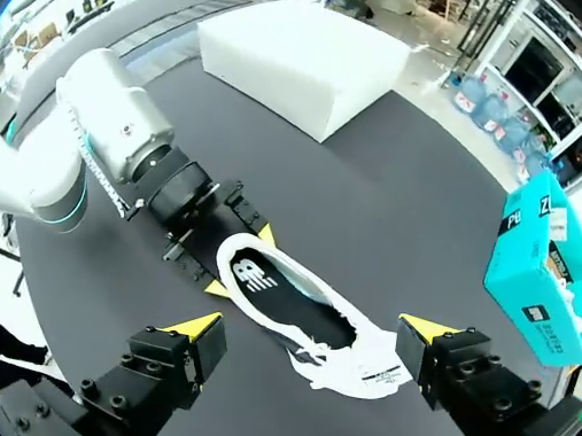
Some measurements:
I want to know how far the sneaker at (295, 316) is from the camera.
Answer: 11.0 inches
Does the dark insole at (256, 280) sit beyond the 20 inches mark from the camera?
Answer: No
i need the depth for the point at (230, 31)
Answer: 13.9 inches
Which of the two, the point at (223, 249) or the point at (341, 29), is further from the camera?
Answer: The point at (341, 29)
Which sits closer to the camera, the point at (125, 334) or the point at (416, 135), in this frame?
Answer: The point at (125, 334)
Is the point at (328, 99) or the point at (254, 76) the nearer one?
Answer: The point at (328, 99)
